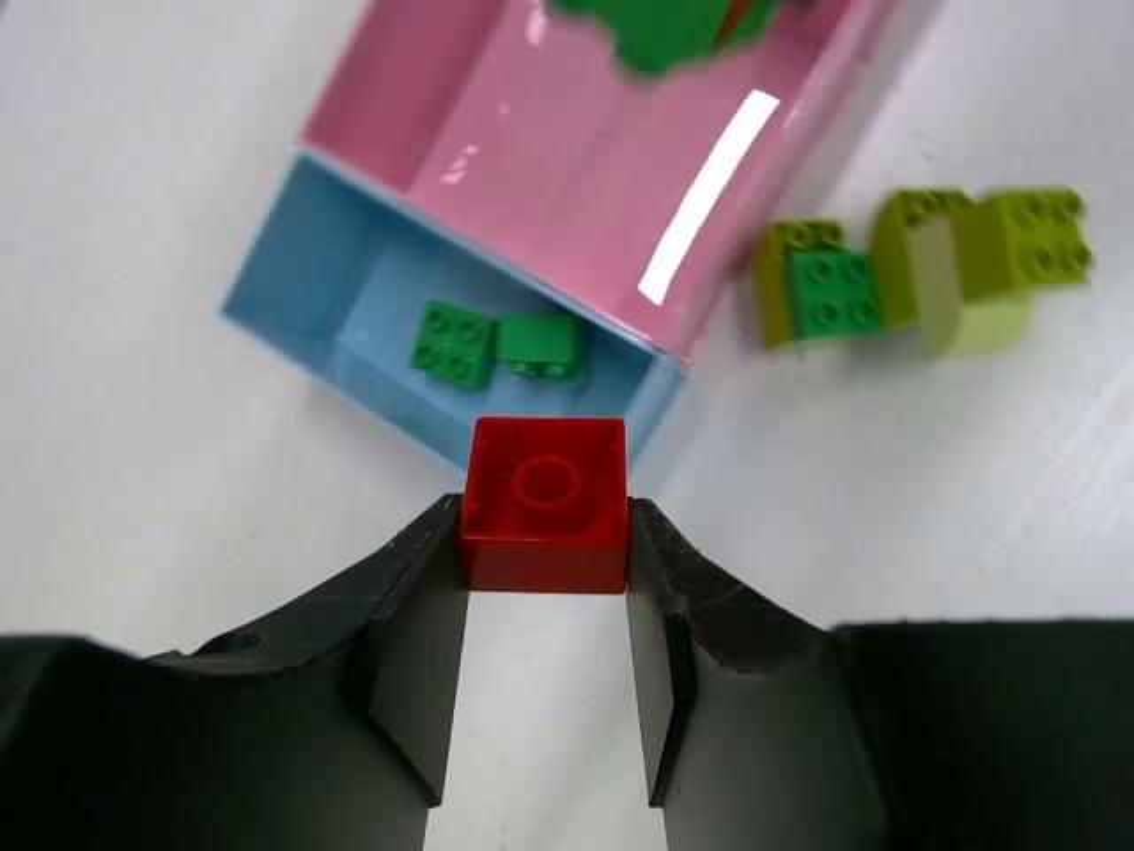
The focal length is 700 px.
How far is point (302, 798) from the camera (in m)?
0.06
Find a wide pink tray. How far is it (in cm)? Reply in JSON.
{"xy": [621, 187], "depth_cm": 30.4}
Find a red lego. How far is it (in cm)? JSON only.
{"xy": [544, 506], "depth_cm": 13.2}
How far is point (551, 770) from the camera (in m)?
0.31
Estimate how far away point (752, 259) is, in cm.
29.3
